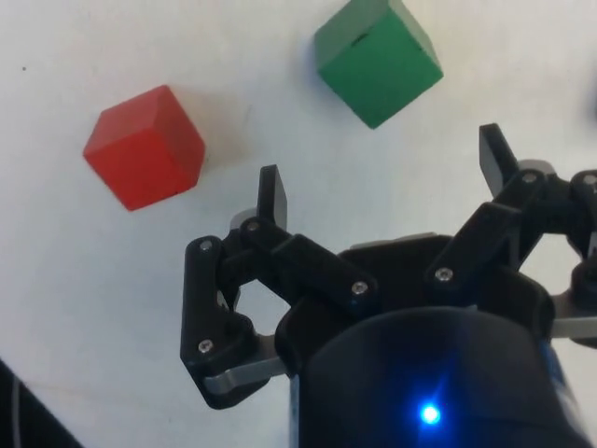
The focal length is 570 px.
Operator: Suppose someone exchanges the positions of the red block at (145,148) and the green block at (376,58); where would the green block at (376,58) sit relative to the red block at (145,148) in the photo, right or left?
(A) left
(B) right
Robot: A
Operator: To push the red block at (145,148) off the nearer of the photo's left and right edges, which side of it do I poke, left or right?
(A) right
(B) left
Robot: A
